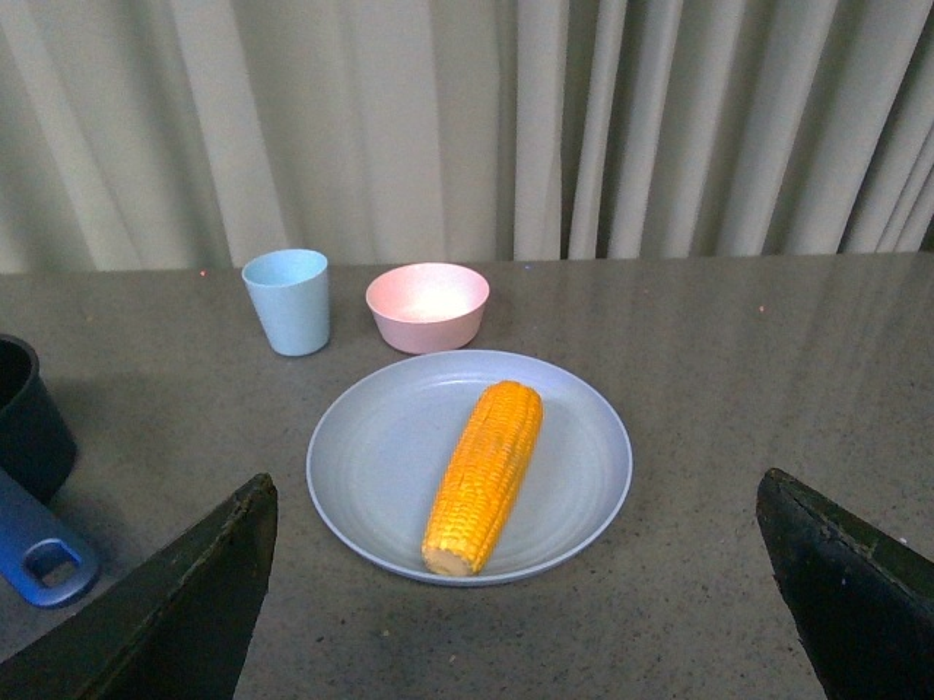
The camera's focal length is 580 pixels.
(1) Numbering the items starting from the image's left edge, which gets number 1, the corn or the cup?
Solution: The cup
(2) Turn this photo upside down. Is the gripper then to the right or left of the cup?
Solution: Left
